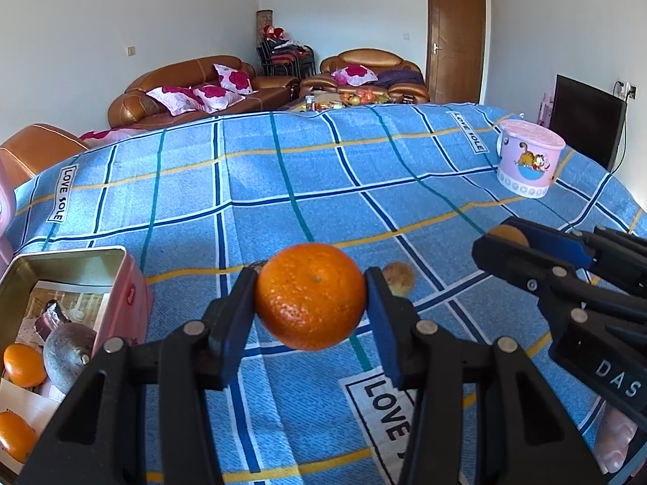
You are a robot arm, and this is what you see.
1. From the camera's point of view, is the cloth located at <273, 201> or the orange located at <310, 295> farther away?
the cloth
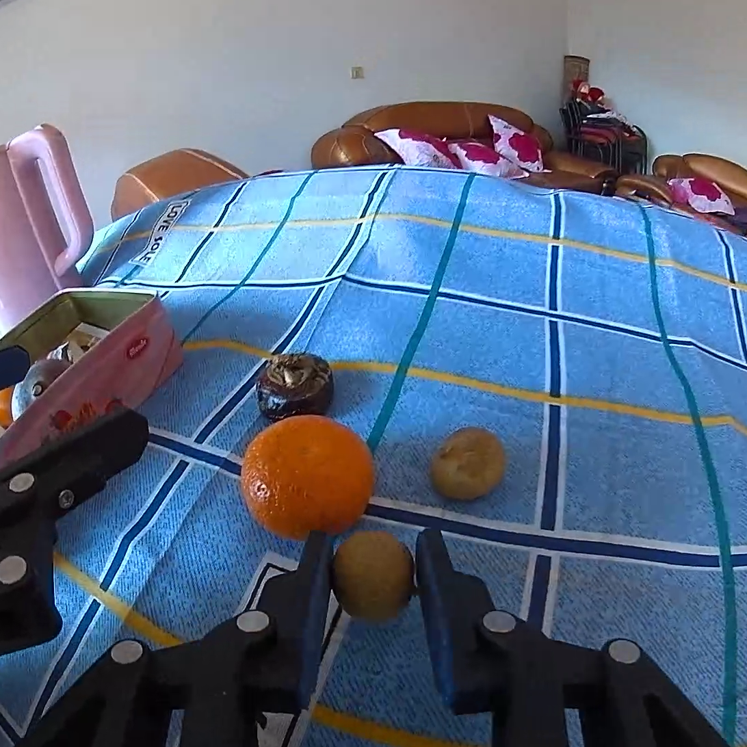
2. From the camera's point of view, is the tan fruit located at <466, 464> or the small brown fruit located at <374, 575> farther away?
the tan fruit
